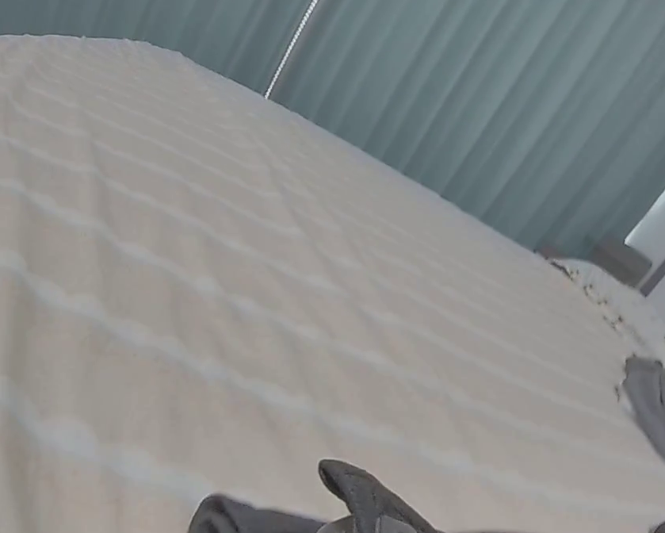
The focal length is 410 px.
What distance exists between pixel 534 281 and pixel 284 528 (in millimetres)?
964

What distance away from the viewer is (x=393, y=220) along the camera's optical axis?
71.1cm

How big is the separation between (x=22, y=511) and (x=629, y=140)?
2.09 metres

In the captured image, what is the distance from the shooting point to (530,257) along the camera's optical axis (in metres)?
1.28

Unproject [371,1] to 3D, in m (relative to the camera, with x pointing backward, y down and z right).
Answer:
(-1.357, -0.953, 0.125)

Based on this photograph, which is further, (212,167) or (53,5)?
(53,5)

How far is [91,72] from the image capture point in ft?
1.98

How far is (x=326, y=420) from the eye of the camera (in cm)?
23.6

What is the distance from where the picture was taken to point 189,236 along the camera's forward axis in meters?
0.34

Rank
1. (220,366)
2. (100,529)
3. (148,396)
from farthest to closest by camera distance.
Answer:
(220,366) > (148,396) > (100,529)

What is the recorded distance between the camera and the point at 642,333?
3.158 ft

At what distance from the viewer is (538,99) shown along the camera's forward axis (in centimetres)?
147.9

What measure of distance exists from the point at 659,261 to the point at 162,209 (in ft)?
6.26

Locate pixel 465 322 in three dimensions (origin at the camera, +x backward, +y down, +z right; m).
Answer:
(-0.484, 0.067, 0.162)

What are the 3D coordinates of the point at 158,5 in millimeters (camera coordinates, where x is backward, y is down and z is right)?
(-1352, -973, -648)

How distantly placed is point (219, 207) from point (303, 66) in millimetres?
1247

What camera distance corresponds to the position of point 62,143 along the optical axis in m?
0.36

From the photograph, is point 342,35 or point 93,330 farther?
point 342,35

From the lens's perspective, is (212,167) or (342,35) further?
(342,35)

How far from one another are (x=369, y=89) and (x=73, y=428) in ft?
5.05

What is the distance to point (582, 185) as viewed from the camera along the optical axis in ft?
5.36

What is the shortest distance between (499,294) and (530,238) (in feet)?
4.09

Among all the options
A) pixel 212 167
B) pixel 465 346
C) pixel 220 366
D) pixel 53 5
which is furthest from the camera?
pixel 53 5
